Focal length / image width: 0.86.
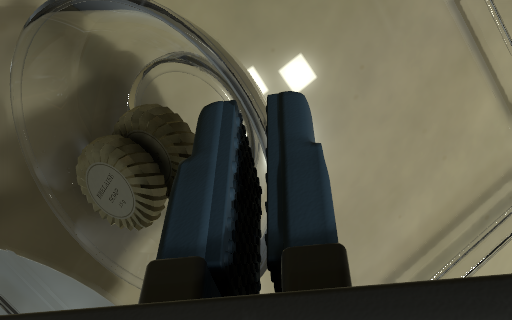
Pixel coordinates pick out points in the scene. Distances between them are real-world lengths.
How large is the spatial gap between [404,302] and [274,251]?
2.6cm

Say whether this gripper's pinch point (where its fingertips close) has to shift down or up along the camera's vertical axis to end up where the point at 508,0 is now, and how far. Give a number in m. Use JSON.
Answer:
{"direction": "up", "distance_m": 0.090}

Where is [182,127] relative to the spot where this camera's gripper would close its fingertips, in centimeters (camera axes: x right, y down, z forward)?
(-2.9, -0.8, 2.9)

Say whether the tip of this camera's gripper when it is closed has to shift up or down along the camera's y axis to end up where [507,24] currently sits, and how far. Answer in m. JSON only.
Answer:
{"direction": "up", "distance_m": 0.077}

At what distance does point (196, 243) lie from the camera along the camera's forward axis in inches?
3.34

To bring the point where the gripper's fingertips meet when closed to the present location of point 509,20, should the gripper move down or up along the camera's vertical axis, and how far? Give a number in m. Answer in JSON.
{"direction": "up", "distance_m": 0.079}

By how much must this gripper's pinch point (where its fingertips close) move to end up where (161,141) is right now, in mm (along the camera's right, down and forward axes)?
(-36, -3, 28)

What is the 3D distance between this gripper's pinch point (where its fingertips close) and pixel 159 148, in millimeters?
48

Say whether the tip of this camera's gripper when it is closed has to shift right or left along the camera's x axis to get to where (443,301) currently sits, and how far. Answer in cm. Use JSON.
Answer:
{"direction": "right", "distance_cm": 2.4}

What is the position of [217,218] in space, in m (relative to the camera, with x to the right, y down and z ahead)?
(-0.008, 0.012, 0.090)

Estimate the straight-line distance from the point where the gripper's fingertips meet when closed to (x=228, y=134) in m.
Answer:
0.03

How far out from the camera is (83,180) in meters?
0.17

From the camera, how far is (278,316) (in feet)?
0.21

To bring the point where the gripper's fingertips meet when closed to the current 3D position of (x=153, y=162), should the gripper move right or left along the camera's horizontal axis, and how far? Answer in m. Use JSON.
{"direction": "left", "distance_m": 0.040}

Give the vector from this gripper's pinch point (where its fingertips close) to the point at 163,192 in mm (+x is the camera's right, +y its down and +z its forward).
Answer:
(-36, 16, 33)

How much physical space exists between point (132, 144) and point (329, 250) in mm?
103

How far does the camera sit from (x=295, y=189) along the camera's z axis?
0.09 m

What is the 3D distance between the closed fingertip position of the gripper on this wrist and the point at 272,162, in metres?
0.03

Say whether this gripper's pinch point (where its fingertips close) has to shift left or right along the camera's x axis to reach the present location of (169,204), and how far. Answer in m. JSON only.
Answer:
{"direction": "left", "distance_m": 0.021}
